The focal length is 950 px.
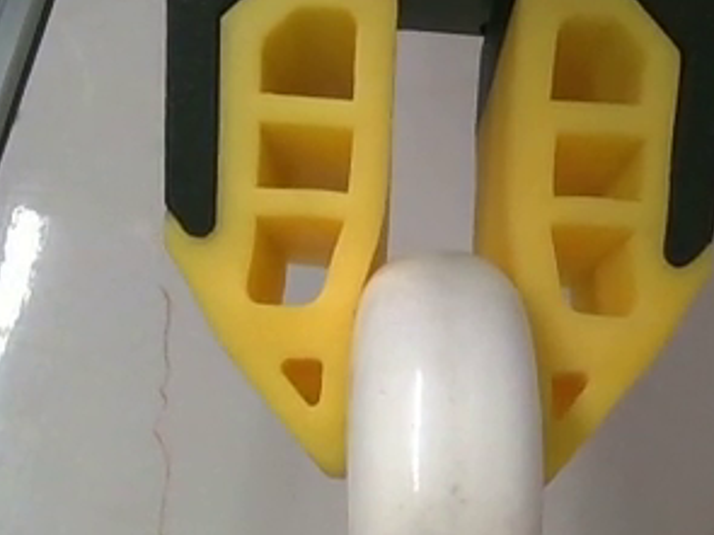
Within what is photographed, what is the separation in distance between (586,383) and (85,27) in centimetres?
30.1

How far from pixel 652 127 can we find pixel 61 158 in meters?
0.271

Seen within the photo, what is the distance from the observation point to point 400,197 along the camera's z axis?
346 millimetres

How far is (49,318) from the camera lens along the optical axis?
1.039 feet

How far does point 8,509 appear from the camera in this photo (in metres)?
0.291

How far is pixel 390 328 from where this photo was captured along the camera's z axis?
9.9 centimetres

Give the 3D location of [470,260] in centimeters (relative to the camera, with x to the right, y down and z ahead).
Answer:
(1.3, -0.1, 10.6)

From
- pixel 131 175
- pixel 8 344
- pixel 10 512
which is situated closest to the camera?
pixel 10 512

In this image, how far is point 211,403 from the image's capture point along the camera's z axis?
30.9cm

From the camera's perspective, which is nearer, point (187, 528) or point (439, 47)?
point (187, 528)

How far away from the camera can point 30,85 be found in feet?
1.154

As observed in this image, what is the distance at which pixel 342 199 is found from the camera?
11.1 cm

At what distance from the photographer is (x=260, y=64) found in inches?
4.27

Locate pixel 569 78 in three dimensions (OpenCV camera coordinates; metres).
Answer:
(0.026, -0.023, 0.113)

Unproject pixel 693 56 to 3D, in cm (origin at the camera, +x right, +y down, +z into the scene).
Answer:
(3.9, -2.4, 10.5)

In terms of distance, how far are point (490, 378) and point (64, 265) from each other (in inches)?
10.06

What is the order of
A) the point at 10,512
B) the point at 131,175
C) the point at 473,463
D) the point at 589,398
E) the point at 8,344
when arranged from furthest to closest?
1. the point at 131,175
2. the point at 8,344
3. the point at 10,512
4. the point at 589,398
5. the point at 473,463

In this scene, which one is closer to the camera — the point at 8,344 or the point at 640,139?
the point at 640,139

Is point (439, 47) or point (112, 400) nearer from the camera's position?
point (112, 400)

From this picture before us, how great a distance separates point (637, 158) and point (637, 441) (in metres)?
0.227

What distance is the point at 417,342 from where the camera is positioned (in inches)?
3.80

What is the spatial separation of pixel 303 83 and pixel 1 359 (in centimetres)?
22.2

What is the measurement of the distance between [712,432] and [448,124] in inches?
5.83
